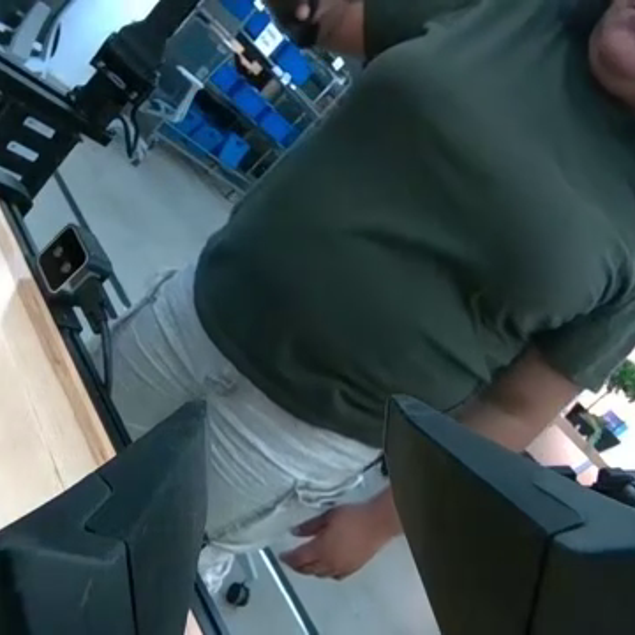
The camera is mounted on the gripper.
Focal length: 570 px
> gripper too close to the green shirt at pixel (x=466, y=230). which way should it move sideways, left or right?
left
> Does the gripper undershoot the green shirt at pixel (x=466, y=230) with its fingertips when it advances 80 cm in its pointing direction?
no
